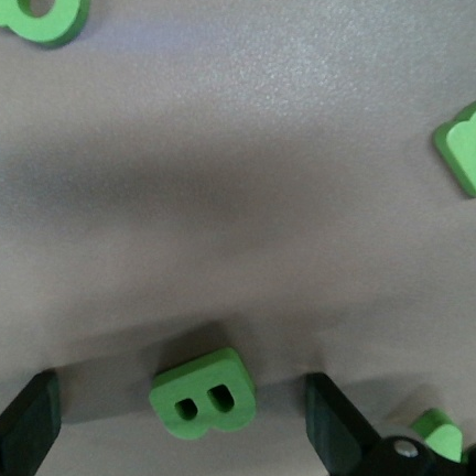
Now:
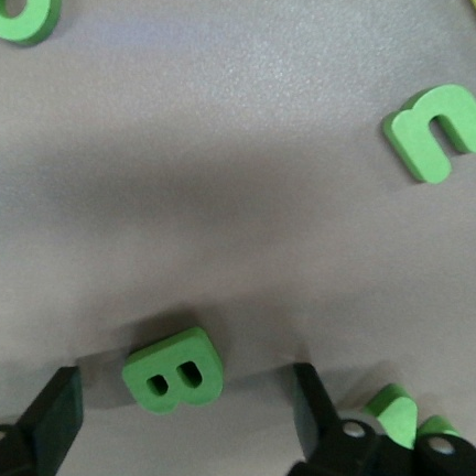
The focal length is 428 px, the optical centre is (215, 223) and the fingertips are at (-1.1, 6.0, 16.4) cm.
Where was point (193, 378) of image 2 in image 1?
[224, 402]
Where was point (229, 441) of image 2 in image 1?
[260, 466]
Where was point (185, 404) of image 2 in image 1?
[216, 429]
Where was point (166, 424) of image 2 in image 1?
[193, 448]
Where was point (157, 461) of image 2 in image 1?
out of view
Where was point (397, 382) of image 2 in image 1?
[439, 407]
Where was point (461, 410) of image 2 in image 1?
out of view
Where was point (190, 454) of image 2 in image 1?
out of view
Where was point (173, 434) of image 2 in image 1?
[200, 459]
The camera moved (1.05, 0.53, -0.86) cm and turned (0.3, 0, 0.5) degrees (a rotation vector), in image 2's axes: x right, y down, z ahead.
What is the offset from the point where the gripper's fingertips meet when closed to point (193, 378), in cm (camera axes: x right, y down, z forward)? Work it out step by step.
Same point in image 1: (224, 402)
Lens distortion: small
With the camera's turn undone = (224, 402) rotated by (-0.3, 0, -0.5) degrees = (226, 405)
Parallax in x = 226 - 193 = 33 px
Pixels from centre = 226 - 215 = 11 px
Depth = (focal length * move right - pixels from centre * move ahead) / parallax = (428 * 1.05 - 11 * (-0.86)) / 33 = (449.4 - (-9.46)) / 33 = 458.86 / 33 = 13.9 cm
Right of the camera = (x - centre x) * depth / focal length = (193 - 215) * 13.9 / 428 = -0.7 cm
Down from the camera = (y - centre y) * depth / focal length = (378 - 223) * 13.9 / 428 = 5.0 cm
Offset = (right, down, depth) - fingertips = (-0.7, 5.0, 13.9) - (-1.1, 6.0, 16.4) = (0.4, -1.0, -2.5) cm
If I closed now, would that point be between the fingertips? maybe
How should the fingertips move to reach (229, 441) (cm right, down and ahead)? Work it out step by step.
Same point in image 1: (260, 466)
Lens distortion: small
With the camera's turn undone = (260, 466) rotated by (-0.3, 0, -0.5) degrees = (262, 469)
Parallax in x = 262 - 229 = 33 px
Pixels from centre = 262 - 215 = 47 px
Depth = (focal length * move right - pixels from centre * move ahead) / parallax = (428 * 1.05 - 47 * (-0.86)) / 33 = (449.4 - (-40.42)) / 33 = 489.82 / 33 = 14.8 cm
Right of the camera = (x - centre x) * depth / focal length = (229 - 215) * 14.8 / 428 = 0.5 cm
Down from the camera = (y - centre y) * depth / focal length = (441 - 223) * 14.8 / 428 = 7.5 cm
Offset = (right, down, depth) - fingertips = (0.5, 7.5, 14.8) - (-1.1, 6.0, 16.4) = (1.6, 1.5, -1.6) cm
If I closed now, would that point be between the fingertips? maybe
